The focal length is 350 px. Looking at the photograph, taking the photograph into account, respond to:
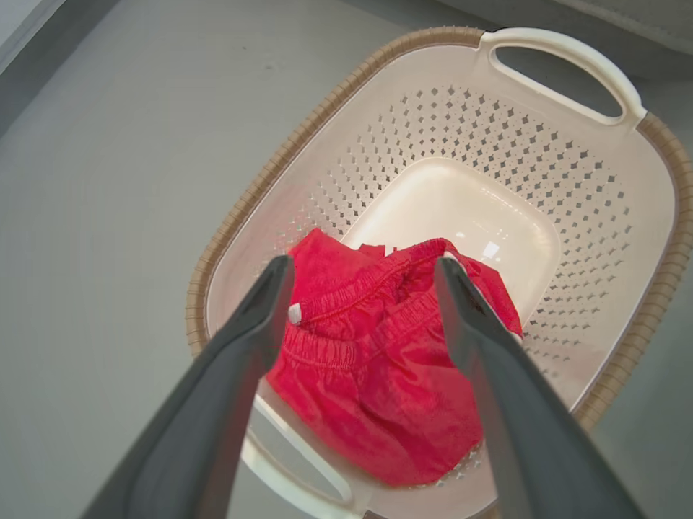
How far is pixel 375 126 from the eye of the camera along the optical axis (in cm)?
30.0

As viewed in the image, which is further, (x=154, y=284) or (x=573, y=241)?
(x=154, y=284)

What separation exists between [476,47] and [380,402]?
0.844 feet

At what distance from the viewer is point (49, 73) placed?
563 millimetres

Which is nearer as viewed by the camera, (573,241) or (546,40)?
(546,40)

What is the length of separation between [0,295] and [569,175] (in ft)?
2.247

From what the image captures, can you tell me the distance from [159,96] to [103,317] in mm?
322

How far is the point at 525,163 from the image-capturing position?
28.9 cm

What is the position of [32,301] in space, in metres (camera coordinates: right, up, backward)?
(-0.417, -0.056, -0.456)

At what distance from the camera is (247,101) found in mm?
490

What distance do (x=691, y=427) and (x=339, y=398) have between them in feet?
1.177

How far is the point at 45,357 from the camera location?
1.418 feet

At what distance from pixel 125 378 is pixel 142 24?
1.770 feet

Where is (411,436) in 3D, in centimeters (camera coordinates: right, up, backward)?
(4.1, -11.2, -21.5)

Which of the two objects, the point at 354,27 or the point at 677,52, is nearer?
the point at 677,52

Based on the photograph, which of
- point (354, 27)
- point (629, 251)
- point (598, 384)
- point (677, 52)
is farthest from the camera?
point (354, 27)

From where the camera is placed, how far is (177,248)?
0.446 meters

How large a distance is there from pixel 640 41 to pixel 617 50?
2.0 cm

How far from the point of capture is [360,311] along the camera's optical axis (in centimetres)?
27.2

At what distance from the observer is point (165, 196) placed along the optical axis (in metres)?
0.469

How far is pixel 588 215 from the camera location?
264mm

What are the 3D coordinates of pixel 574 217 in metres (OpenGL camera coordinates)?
(0.183, 0.034, -0.276)

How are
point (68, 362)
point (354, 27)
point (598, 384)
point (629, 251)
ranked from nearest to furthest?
point (598, 384), point (629, 251), point (68, 362), point (354, 27)
